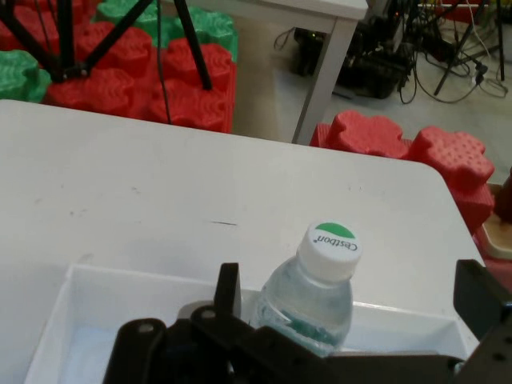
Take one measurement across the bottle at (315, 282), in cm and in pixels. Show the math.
Real size ≈ 4.5 cm
Endpoints: (279, 267), (351, 298)
Apparent size = √((351 - 279)² + (298 - 267)²) = 78 px
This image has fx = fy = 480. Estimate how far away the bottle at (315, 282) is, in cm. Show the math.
Depth = focal length · real size / apparent size = 480 · 4.5 / 78 = 27.7 cm
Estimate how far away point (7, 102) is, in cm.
59.6
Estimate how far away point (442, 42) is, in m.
2.277
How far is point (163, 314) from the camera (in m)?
0.384
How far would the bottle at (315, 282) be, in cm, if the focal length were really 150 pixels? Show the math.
Depth = focal length · real size / apparent size = 150 · 4.5 / 78 = 8.7 cm
